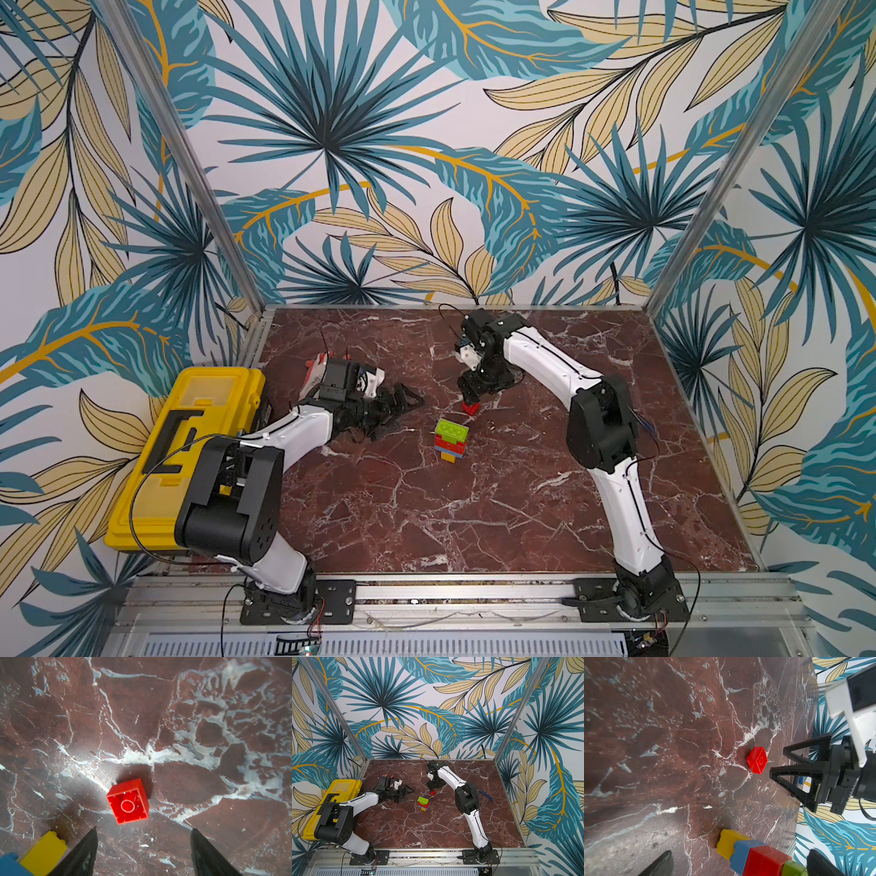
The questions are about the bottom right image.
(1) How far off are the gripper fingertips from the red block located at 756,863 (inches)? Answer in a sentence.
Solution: From the fingertips, the distance to the red block located at 756,863 comes to 3.0 inches.
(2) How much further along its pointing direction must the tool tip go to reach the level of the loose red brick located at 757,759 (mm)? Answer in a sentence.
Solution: The approach-axis offset between the TCP and the loose red brick located at 757,759 is 154 millimetres.
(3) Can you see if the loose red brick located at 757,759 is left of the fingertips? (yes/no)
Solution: No.
